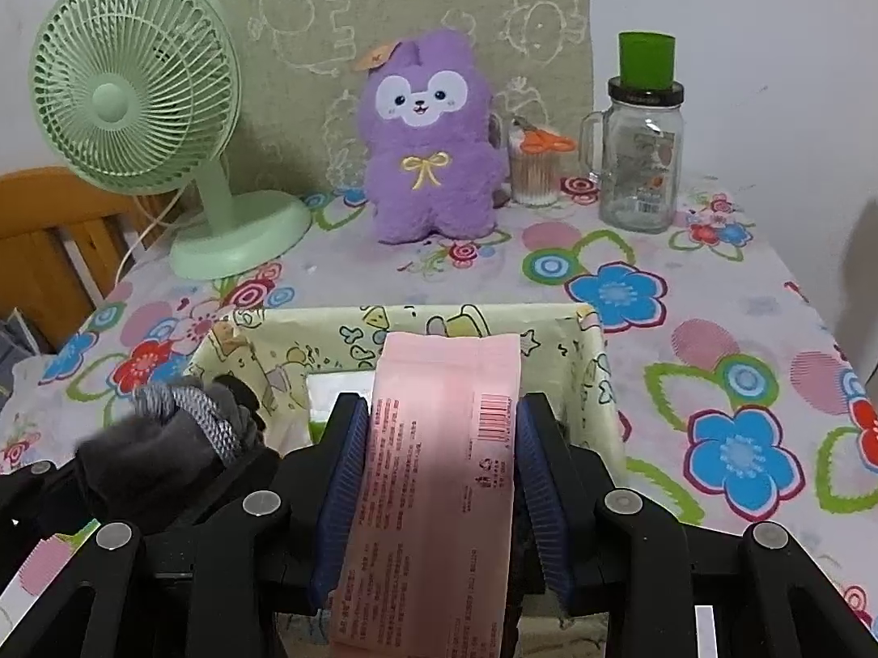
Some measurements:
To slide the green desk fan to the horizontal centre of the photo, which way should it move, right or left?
right
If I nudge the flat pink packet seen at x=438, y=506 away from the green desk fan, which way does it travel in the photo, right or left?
right
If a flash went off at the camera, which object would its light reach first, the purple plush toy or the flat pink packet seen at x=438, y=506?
the flat pink packet
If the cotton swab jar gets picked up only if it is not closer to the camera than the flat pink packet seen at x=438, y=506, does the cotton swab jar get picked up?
yes
